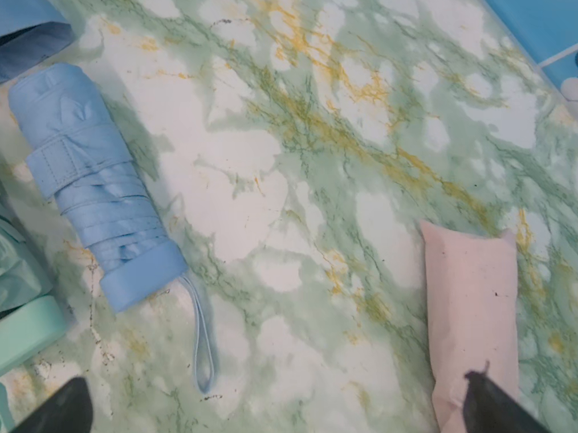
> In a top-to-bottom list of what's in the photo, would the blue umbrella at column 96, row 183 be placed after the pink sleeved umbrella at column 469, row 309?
No.
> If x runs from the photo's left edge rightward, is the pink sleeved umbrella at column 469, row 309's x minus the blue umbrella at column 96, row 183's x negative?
No.
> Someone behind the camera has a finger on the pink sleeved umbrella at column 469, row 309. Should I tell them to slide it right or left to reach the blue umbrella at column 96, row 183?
Left.
